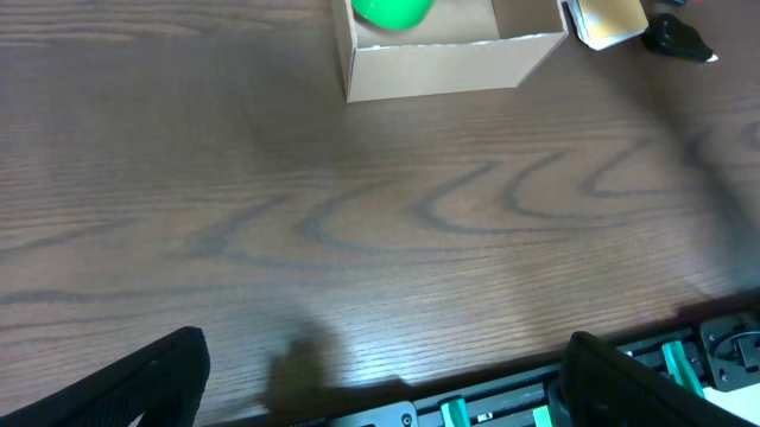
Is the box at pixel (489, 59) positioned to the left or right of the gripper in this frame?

I'm going with right.

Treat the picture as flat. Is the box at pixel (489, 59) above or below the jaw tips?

In the picture, the box at pixel (489, 59) is above the jaw tips.

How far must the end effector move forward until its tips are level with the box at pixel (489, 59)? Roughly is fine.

Roughly 0.30 meters.

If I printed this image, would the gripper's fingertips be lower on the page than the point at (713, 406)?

No.

